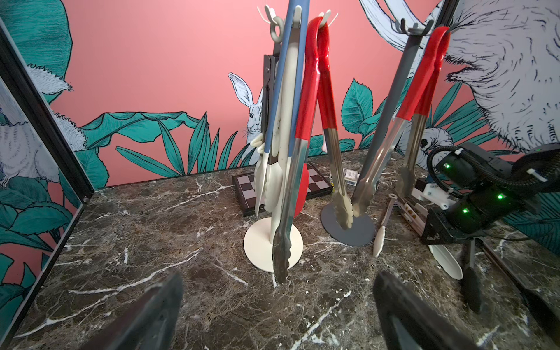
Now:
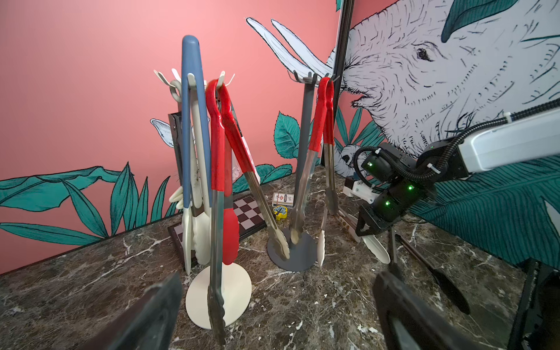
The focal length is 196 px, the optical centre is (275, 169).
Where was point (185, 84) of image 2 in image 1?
[290, 19]
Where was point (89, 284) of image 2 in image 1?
[171, 207]
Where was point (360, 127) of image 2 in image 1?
[451, 107]
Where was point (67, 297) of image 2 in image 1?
[156, 213]
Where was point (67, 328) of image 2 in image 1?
[157, 235]
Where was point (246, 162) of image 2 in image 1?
[329, 117]
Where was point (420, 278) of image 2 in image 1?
[502, 294]
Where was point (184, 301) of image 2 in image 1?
[243, 241]
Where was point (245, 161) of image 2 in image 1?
[329, 116]
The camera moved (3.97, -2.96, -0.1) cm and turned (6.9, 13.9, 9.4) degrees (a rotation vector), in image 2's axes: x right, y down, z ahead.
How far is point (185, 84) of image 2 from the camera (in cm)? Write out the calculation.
Same point in image 1: (290, 19)
Lens distortion: small, but non-square pixels can throw off triangulation
Depth ≈ 20.4 cm
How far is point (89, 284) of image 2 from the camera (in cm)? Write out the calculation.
Same point in image 1: (171, 207)
Lens distortion: small, but non-square pixels can throw off triangulation
Depth ≈ 43.8 cm
